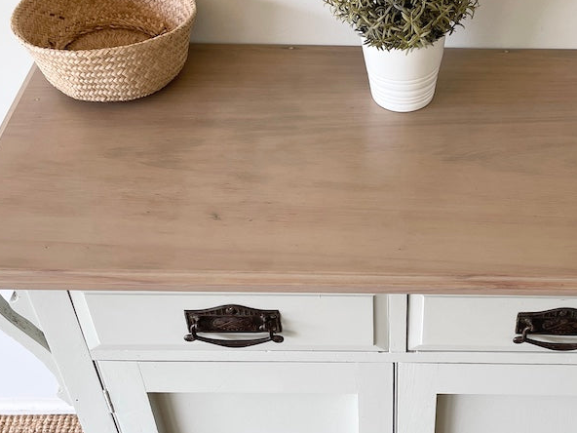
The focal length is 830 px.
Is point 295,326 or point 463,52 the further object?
point 463,52

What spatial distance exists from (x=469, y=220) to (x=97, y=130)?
49cm

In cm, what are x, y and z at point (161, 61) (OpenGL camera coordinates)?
(-16, 20, -111)

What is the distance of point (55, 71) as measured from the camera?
1.11 metres

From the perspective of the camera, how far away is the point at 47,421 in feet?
6.15

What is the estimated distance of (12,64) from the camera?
4.33 ft

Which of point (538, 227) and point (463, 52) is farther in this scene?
point (463, 52)

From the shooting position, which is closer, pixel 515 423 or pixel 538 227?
pixel 538 227

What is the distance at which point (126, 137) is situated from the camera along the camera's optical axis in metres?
1.09

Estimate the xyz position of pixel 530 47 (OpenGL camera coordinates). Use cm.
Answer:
(35, 25, -118)

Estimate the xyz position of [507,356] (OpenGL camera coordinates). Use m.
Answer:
(0.27, -0.17, -0.99)

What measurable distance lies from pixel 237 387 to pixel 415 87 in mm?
444

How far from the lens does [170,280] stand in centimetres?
90

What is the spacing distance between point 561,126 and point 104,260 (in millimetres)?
577

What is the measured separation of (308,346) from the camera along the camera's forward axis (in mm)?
1008

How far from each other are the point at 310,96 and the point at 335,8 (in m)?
0.14

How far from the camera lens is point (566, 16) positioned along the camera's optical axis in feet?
3.75

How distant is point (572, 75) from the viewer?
1.12 metres

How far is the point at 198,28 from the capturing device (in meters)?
1.24

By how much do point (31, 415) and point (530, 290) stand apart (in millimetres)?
1361

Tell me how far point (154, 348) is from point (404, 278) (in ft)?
1.13
